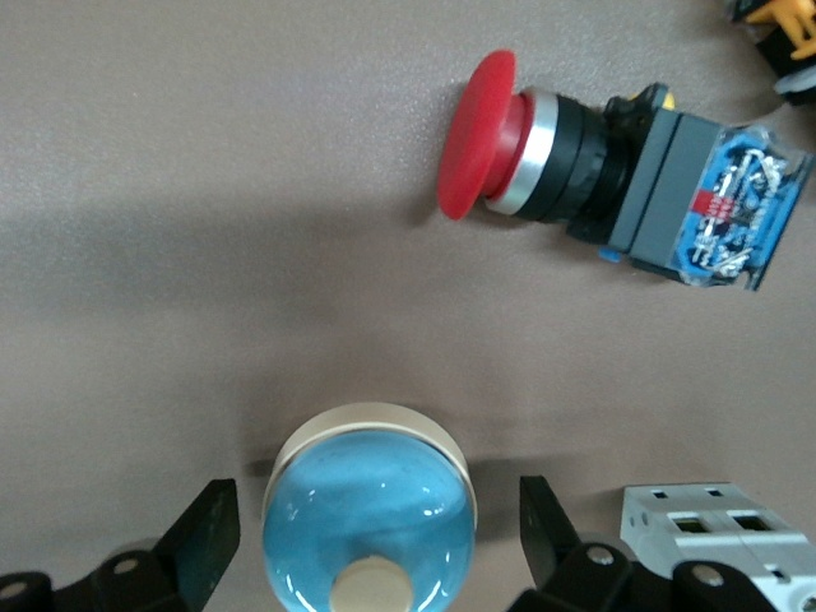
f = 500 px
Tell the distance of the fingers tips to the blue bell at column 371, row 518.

I estimate 0.045 m.

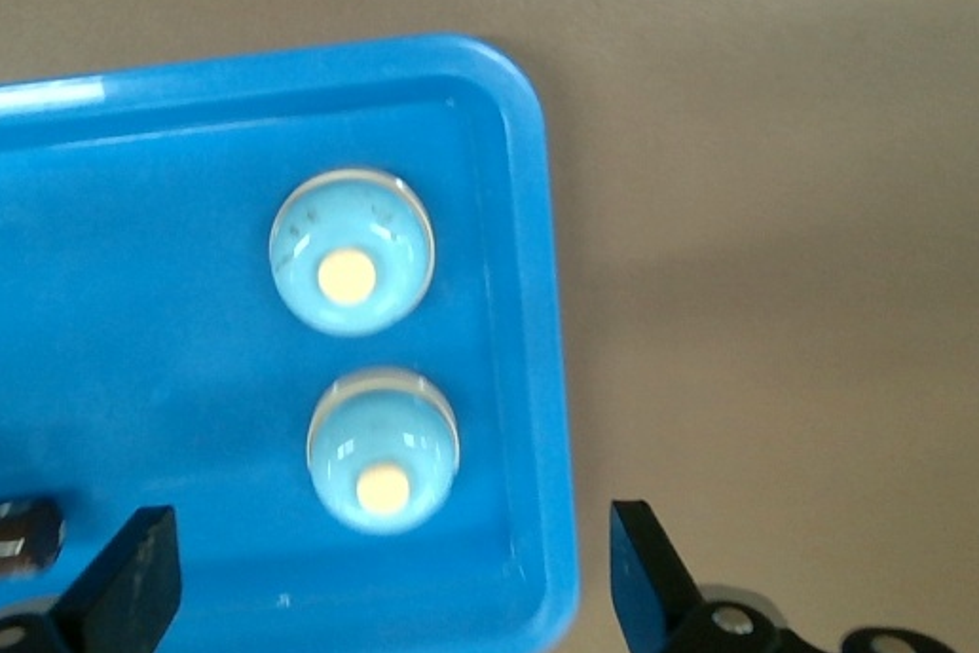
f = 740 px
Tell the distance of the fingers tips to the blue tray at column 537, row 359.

I estimate 0.129 m.

